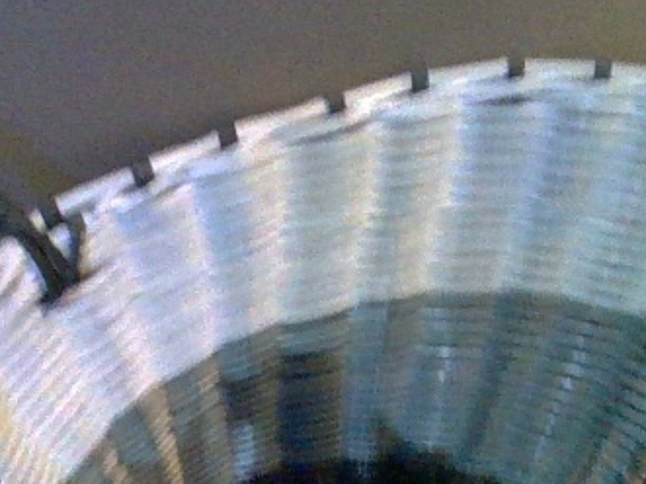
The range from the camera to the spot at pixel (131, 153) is 28.7 centimetres.
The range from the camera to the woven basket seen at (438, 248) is 35.5 centimetres.
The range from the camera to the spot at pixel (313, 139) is 29.4 centimetres.
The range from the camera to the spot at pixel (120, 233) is 27.3 centimetres.
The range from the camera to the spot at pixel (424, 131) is 31.0 centimetres.
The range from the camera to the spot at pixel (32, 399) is 26.5 centimetres.
